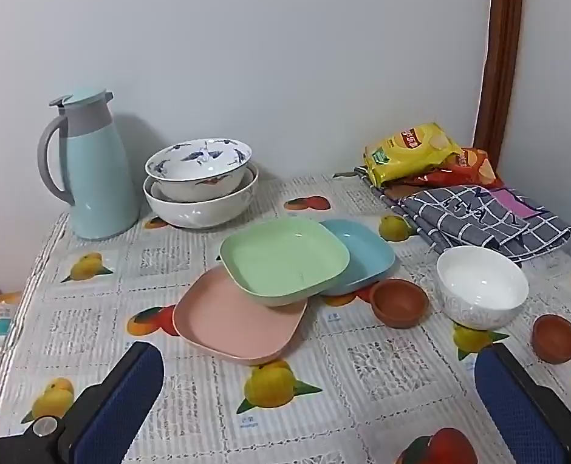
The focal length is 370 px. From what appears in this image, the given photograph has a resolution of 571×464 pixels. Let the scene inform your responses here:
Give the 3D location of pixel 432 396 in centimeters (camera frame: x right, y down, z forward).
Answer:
(14.5, 16.7, 32.9)

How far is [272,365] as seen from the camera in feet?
1.232

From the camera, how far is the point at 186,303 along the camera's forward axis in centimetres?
42.8

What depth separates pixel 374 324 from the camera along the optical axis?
0.423 meters

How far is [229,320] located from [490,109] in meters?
0.762

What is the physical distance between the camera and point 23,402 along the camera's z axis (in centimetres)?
30.9

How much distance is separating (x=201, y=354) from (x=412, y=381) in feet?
0.746

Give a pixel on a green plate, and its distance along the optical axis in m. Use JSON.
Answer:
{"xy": [284, 259], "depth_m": 0.471}

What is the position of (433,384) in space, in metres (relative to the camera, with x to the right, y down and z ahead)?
(0.150, 0.158, 0.341)

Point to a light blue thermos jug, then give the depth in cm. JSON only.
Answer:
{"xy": [90, 164], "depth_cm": 51.8}

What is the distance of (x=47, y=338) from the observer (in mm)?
392

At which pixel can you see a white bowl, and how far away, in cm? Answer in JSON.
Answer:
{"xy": [482, 285], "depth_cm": 43.3}

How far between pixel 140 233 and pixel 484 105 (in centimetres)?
80.7

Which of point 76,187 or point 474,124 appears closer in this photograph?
point 76,187

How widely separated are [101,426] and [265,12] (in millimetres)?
681

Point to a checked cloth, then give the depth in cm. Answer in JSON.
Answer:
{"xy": [485, 215], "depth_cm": 56.8}

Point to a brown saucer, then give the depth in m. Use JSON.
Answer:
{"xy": [400, 300], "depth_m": 0.436}

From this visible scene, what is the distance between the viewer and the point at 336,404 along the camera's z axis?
0.334 meters

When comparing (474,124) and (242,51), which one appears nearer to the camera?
(242,51)

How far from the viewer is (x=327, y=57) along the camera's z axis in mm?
663

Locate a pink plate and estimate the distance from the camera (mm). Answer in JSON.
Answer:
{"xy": [235, 319], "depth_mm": 426}

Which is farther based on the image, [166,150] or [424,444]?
[166,150]

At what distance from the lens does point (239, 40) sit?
60.9 cm
